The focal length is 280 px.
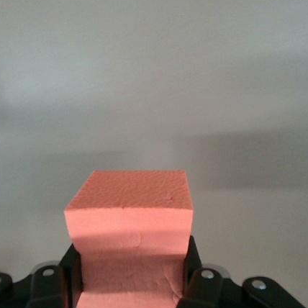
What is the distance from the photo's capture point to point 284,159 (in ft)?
0.99

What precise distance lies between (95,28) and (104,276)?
24.7 centimetres

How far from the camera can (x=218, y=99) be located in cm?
29.3

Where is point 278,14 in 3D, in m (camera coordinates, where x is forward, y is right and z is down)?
(0.264, 0.118, -0.133)

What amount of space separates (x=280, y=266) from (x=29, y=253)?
33.0 centimetres

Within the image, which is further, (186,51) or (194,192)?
(194,192)

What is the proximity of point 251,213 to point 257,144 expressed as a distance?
8.3 cm

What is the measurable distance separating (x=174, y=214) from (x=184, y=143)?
189 millimetres

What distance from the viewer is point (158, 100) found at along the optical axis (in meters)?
0.30

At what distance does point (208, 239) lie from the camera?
341mm

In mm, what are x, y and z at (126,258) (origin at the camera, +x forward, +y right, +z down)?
(135, -13, 50)

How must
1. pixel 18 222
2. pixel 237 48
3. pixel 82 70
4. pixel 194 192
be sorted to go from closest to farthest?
pixel 237 48, pixel 82 70, pixel 194 192, pixel 18 222

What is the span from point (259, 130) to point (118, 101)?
0.15 meters

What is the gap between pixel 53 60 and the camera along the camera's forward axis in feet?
1.00

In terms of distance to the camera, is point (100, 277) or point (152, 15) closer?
point (100, 277)

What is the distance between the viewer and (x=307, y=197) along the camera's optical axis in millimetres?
310

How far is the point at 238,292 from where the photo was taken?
0.364 feet

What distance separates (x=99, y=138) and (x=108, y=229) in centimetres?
20.4

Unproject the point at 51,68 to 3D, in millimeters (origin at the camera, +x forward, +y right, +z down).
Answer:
(307, -114, -95)

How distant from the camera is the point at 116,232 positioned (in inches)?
5.16

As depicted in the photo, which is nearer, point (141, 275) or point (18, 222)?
point (141, 275)

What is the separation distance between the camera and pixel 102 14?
0.933ft

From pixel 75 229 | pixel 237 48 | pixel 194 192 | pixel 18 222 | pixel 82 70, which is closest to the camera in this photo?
pixel 75 229
